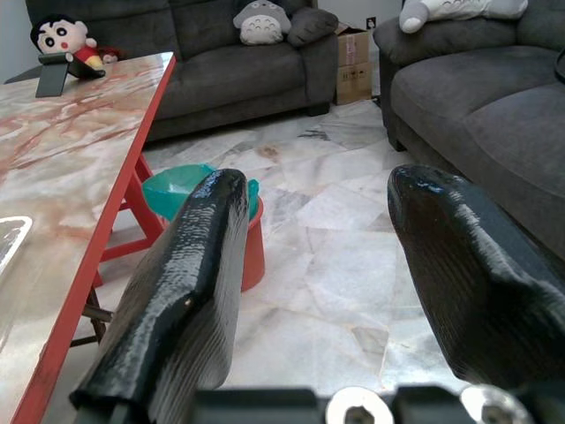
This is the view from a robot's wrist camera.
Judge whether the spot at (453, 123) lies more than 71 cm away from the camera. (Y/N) Y
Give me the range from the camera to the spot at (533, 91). Depth: 95.0 cm.
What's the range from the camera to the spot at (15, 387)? 17.0 cm, roughly.
